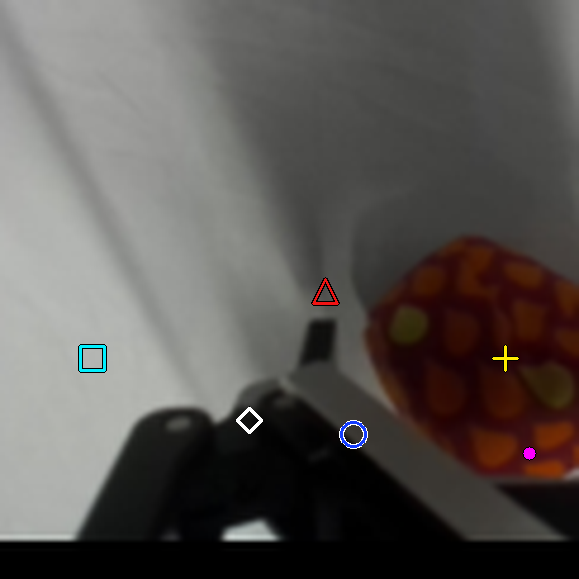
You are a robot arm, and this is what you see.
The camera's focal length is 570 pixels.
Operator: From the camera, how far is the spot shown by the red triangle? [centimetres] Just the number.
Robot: 18.1
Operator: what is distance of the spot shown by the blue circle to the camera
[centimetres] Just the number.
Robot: 9.3
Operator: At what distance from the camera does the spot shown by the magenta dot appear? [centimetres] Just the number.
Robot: 13.2
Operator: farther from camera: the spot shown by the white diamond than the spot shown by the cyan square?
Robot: No
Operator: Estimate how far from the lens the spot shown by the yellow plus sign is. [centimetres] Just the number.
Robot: 13.1
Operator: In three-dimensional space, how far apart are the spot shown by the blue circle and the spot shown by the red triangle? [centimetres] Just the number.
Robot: 9.1
